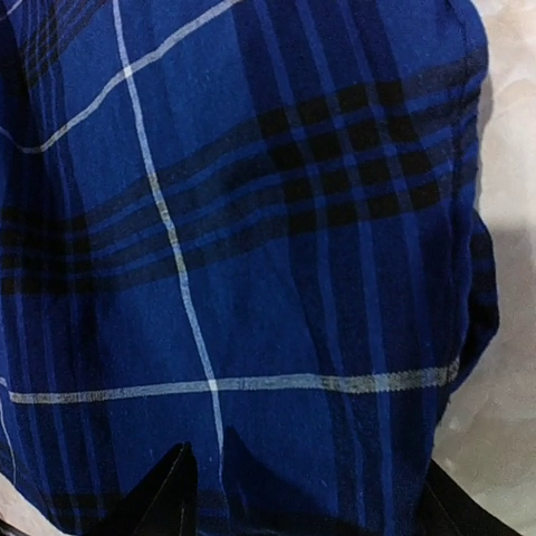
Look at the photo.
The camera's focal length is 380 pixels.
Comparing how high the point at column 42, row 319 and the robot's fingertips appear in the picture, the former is higher.
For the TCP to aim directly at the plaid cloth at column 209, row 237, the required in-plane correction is 1 inch to the left and 2 inches up.
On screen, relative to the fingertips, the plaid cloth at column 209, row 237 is higher.
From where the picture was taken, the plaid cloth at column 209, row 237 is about 4 inches away.
